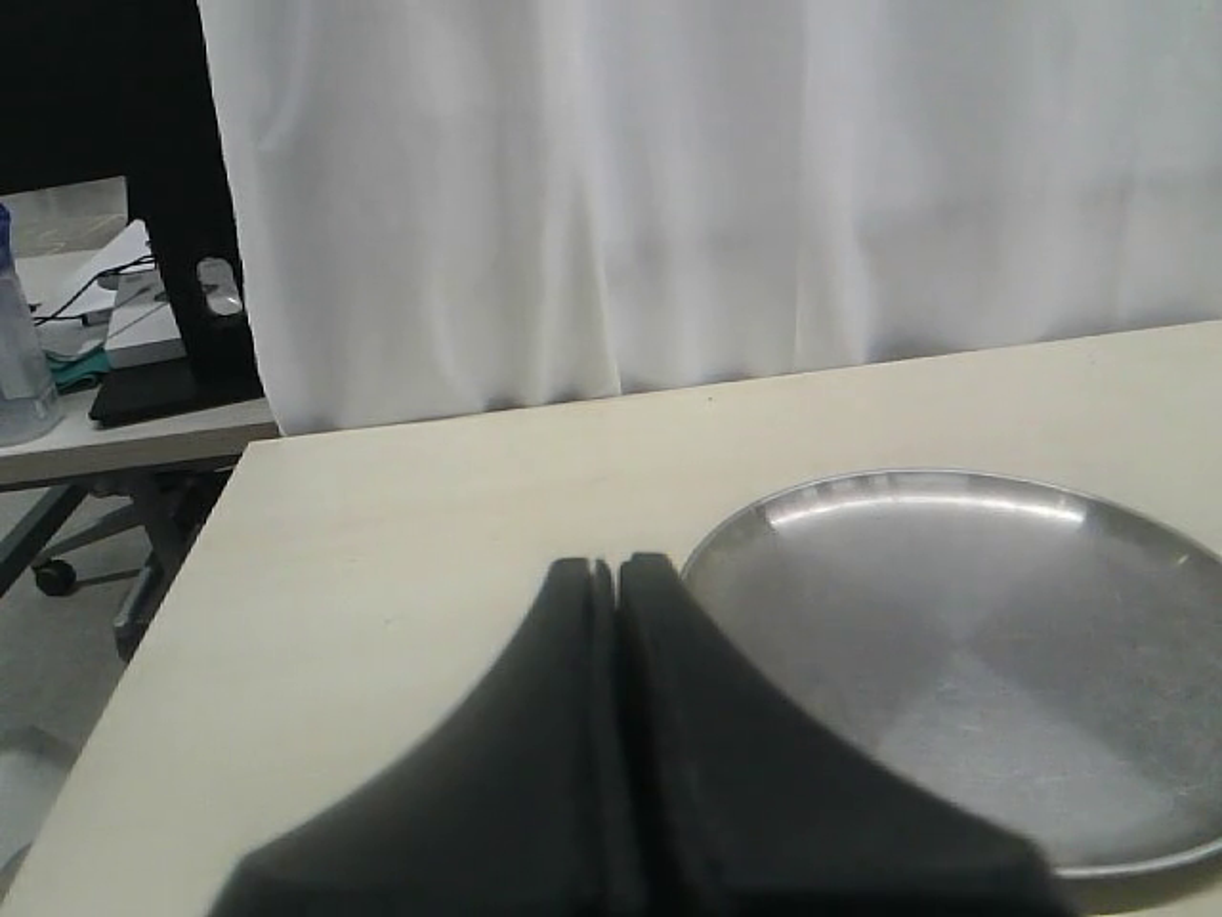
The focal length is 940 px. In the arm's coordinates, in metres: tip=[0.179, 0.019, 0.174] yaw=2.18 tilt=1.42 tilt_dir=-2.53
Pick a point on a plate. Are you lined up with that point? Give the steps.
Plate: pixel (955, 633)
Spot straight below the gripper: below the image
Error right in the image ≈ 0.143 m
Error up in the image ≈ 0.233 m
Image right, in the arm's axes = (cos(yaw), sin(yaw)) = (cos(2.18), sin(2.18)) = (-0.572, 0.820)
Image up, in the arm's axes = (-sin(yaw), cos(yaw)) = (-0.820, -0.572)
Move = error right * image right + error up * image up = 0.143 * (-0.572, 0.820) + 0.233 * (-0.820, -0.572) = (-0.273, -0.016) m
Goal = tip + move = (0.179, 0.019) + (-0.273, -0.016) = (-0.094, 0.003) m
Distance to move = sqrt((-0.273)^2 + (-0.016)^2) = 0.273 m
Lined up (within 0.02 m)? 0.273 >= 0.02, so no
